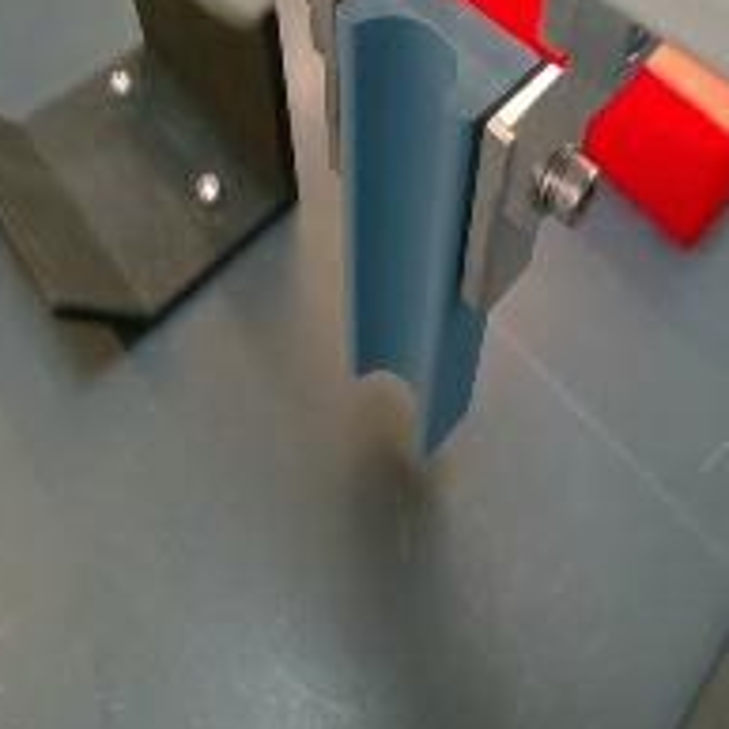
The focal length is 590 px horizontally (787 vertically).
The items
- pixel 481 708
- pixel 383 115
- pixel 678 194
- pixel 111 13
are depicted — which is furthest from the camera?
pixel 111 13

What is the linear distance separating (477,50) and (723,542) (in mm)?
163

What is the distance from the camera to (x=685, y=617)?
0.625 ft

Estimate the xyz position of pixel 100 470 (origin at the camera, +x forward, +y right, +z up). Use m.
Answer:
(0.216, -0.095, -0.028)

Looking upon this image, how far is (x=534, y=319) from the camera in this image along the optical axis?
0.786ft

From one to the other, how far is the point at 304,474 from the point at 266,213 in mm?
92

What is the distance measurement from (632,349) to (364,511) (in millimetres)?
118

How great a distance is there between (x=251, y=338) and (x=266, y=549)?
0.217ft

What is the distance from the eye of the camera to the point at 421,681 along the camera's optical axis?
0.608ft

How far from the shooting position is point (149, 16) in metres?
0.29

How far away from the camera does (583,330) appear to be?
0.776 ft

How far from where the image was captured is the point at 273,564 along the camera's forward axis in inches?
7.92

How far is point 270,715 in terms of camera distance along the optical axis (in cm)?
18.3

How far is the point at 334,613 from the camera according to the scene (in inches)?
7.64

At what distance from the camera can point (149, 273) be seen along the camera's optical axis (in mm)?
244

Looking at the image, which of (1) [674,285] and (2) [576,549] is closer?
(2) [576,549]

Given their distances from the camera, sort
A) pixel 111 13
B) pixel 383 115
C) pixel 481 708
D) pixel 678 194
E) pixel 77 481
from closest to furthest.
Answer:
pixel 383 115
pixel 481 708
pixel 77 481
pixel 678 194
pixel 111 13

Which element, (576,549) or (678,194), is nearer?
(576,549)

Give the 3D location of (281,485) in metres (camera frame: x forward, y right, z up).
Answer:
(0.213, -0.029, -0.032)

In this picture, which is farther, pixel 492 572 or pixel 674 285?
pixel 674 285

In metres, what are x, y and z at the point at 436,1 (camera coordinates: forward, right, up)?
(0.121, 0.015, 0.057)

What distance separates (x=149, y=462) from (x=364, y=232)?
4.42 inches

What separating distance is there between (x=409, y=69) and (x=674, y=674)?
0.16m
